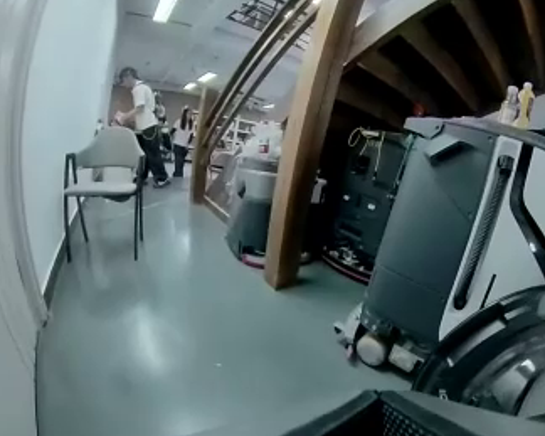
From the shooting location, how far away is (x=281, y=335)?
3.659 ft

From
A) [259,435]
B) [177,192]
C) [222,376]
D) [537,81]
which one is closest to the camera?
[259,435]

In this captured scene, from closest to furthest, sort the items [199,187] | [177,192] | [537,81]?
[537,81]
[199,187]
[177,192]

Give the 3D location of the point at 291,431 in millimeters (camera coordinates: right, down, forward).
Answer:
(1, 70, 68)

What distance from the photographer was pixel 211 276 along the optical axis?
63.46 inches

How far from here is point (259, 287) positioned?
5.021 ft

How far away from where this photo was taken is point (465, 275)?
0.62 metres

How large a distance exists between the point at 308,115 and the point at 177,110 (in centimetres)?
499.4

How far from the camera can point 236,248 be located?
186.8 cm

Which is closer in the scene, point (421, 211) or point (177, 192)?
point (421, 211)

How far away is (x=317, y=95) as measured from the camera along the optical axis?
1.24 metres

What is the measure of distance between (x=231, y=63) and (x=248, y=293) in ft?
15.84

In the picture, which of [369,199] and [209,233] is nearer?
[369,199]

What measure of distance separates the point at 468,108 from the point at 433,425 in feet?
7.25

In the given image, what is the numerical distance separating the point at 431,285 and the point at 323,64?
1.14m

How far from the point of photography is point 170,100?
5.36 m

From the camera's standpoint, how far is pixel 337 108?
169.1 cm

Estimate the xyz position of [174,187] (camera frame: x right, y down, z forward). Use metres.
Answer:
(-1.429, -0.453, 3.947)

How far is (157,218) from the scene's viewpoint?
261.8cm

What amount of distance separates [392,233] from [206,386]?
34.93 inches

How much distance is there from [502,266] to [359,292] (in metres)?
1.05

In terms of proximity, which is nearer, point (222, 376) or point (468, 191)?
point (468, 191)

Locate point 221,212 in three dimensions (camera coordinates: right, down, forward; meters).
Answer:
(-0.507, -0.054, 2.695)
